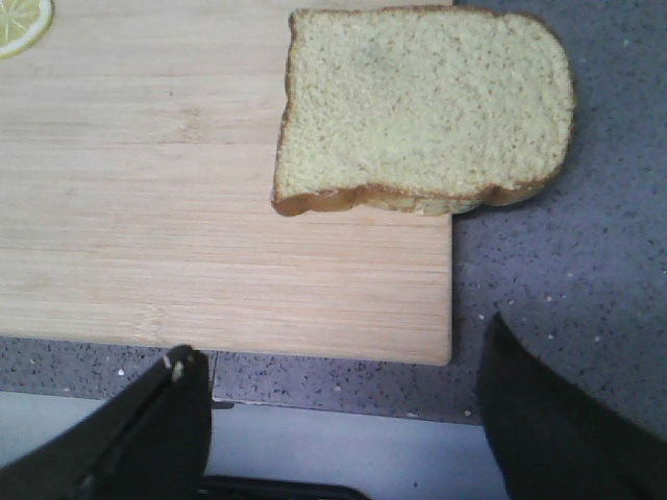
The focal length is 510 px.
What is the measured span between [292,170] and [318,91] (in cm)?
4.7

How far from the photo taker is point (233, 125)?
0.285 meters

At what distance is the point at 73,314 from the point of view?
0.853ft

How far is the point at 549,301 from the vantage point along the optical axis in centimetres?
24.3

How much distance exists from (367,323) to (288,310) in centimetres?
3.8

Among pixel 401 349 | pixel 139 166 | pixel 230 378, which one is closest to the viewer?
pixel 401 349

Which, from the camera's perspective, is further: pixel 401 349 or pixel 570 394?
pixel 401 349

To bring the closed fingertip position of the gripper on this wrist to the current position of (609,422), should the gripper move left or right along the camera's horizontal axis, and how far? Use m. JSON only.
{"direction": "right", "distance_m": 0.039}

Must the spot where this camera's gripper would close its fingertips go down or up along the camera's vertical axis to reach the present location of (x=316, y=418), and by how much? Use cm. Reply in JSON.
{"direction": "down", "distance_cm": 5.4}

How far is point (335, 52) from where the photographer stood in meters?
0.271

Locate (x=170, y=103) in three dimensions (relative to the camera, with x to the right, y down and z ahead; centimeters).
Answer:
(-9.1, -7.7, 29.5)

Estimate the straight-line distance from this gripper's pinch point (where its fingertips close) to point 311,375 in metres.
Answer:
0.137

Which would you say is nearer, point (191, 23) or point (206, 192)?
point (206, 192)

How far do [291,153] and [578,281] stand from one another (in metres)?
0.151

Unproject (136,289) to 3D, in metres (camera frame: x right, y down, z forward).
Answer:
(-0.098, 0.026, 0.260)

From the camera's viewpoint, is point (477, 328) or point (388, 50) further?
point (388, 50)

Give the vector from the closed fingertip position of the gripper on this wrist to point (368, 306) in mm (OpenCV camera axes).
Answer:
(15, 0, 123)

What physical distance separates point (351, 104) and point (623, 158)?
5.51 inches

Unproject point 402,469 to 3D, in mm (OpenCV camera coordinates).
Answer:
(33, 104, 232)

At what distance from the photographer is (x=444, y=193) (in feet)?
0.767

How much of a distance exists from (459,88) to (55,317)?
23.1 cm

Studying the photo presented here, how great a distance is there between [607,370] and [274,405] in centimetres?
15.2

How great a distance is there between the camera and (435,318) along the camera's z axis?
0.233m

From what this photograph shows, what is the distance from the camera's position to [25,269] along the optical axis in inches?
10.68

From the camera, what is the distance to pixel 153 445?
8.7cm

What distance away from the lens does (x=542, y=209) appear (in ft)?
0.848

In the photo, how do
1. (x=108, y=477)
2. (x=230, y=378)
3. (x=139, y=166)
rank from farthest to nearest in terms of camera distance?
1. (x=139, y=166)
2. (x=230, y=378)
3. (x=108, y=477)
